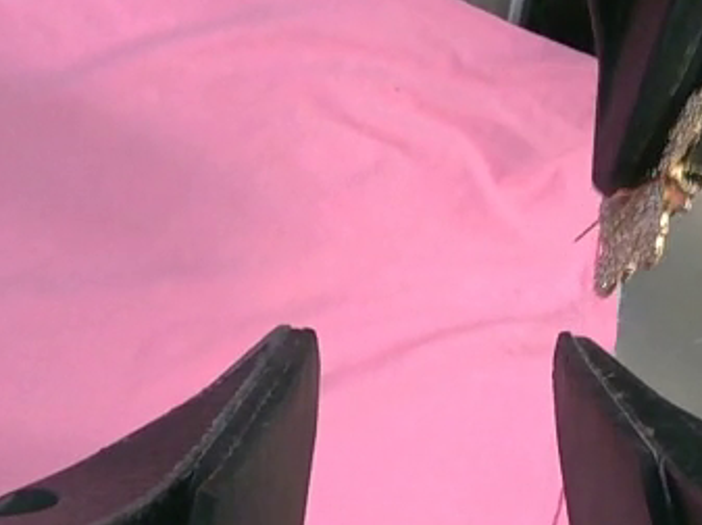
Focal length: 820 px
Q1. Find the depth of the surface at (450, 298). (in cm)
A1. 48.4 cm.

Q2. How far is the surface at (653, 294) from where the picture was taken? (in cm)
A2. 56.0 cm.

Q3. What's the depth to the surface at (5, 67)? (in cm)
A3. 41.3 cm.

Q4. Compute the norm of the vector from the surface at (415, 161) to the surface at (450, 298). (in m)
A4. 0.087 m.

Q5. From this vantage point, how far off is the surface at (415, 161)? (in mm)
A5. 499 mm.

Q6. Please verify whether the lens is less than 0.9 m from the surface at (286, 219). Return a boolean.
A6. True

